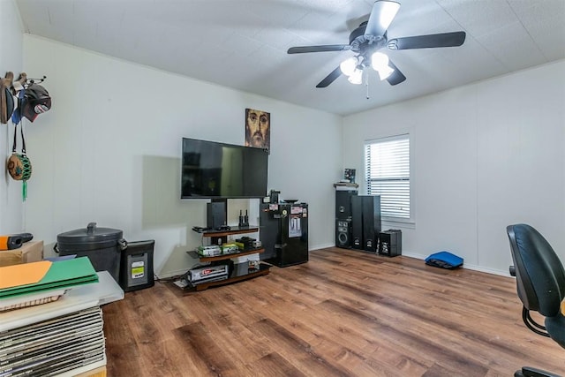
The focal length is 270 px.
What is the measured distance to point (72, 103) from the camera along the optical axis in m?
2.86

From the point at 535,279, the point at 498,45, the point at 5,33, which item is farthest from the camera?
the point at 498,45

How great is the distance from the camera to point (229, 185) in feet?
11.2

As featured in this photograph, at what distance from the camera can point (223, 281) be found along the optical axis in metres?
3.13

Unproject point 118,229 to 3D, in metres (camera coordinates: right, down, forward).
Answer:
(-1.74, 0.44, 2.89)

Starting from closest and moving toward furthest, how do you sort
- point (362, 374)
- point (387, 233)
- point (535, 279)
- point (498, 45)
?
point (535, 279) < point (362, 374) < point (498, 45) < point (387, 233)

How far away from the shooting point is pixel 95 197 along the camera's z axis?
297 centimetres

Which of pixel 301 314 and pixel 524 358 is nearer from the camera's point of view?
pixel 524 358

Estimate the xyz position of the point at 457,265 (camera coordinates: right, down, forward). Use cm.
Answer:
(245, 107, 380)

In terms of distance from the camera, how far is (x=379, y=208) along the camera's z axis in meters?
4.86

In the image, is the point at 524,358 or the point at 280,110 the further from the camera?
the point at 280,110

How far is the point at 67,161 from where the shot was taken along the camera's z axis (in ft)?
9.24

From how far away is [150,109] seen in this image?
333cm

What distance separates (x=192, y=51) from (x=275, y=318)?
9.31ft

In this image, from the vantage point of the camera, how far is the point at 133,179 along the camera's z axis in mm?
3199

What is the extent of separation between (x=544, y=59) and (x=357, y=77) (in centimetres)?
238

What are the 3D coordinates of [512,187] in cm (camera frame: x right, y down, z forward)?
(293, -1, 347)

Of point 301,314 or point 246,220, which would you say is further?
point 246,220

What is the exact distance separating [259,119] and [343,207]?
2281 mm

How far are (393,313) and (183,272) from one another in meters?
2.52

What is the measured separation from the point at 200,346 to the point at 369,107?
14.9 ft

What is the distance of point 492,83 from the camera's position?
3.62 meters

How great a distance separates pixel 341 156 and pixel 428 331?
387 centimetres
